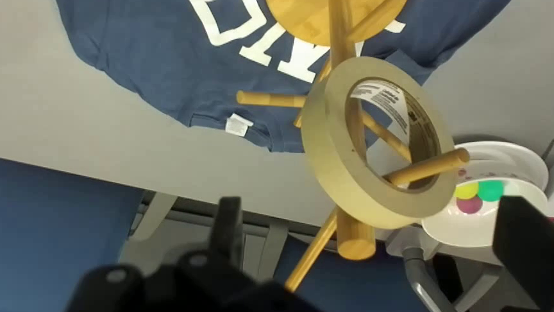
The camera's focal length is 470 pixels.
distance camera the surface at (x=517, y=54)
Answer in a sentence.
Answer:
The estimated depth of the surface at (x=517, y=54) from the camera is 582 mm.
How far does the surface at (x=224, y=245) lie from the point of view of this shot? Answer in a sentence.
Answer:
In camera coordinates, the surface at (x=224, y=245) has a depth of 126 mm.
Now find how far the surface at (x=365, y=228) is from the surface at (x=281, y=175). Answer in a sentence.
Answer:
The distance separating the surface at (x=281, y=175) and the surface at (x=365, y=228) is roughly 503 mm.
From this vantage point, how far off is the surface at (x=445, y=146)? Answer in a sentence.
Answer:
The image puts the surface at (x=445, y=146) at a depth of 326 mm.
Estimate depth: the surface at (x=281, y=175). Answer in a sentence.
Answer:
The surface at (x=281, y=175) lies at roughly 790 mm from the camera.
